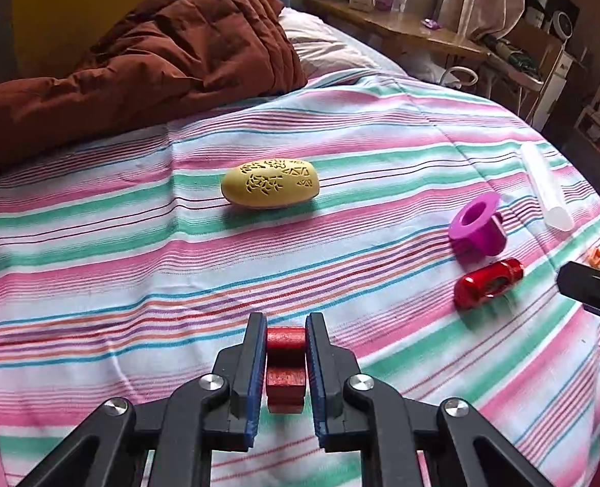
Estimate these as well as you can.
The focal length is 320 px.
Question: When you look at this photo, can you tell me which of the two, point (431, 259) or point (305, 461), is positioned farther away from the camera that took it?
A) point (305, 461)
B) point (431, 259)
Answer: B) point (431, 259)

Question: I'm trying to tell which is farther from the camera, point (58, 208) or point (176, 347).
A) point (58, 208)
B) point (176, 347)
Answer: A) point (58, 208)

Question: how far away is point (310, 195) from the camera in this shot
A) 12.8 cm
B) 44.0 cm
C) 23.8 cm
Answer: C) 23.8 cm

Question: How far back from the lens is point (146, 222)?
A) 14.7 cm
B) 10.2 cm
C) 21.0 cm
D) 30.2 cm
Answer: C) 21.0 cm

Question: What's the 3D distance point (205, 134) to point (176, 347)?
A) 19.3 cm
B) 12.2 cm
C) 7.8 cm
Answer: A) 19.3 cm

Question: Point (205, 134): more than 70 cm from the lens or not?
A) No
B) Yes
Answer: A) No

